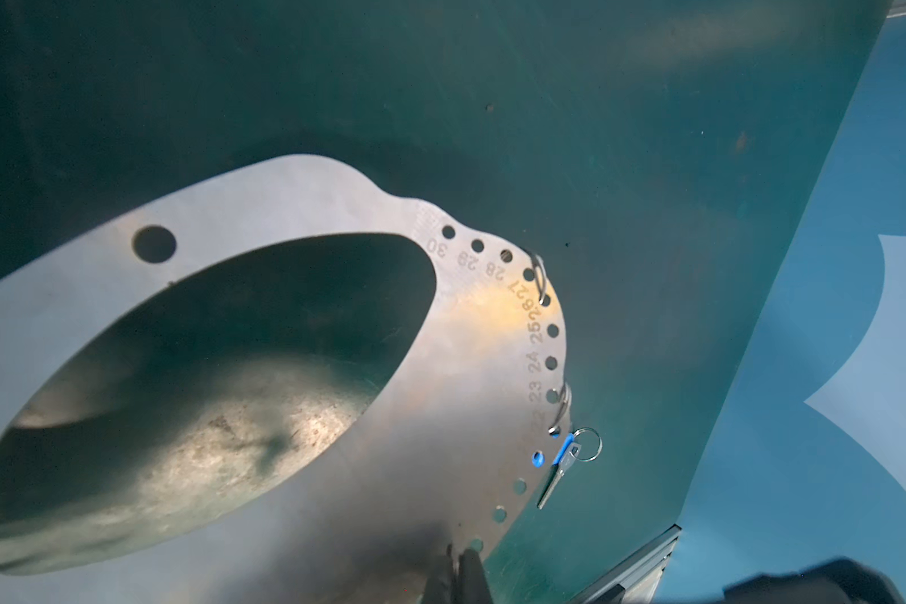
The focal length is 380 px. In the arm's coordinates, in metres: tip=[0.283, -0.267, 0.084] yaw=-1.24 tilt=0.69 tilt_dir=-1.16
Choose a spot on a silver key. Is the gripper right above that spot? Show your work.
Silver key: at (573, 448)
Spot straight below the gripper: (335, 444)
Offset right in the image ≈ 0.171 m
Offset up in the image ≈ -0.085 m
Image right, in the arm's axes = (cos(yaw), sin(yaw)) = (cos(-1.24), sin(-1.24)) = (0.325, -0.946)
Image up, in the arm's axes = (-sin(yaw), cos(yaw)) = (0.946, 0.325)
Move = offset right × image right + offset up × image up = 0.171 × (0.325, -0.946) + (-0.085) × (0.946, 0.325) = (-0.025, -0.189) m
Target = tip + move = (0.283, -0.267) + (-0.025, -0.189) = (0.258, -0.456) m
Distance to move = √((-0.025)² + (-0.189)²) = 0.191 m
Lined up (within 0.02 m)? 0.191 ≥ 0.02, so no
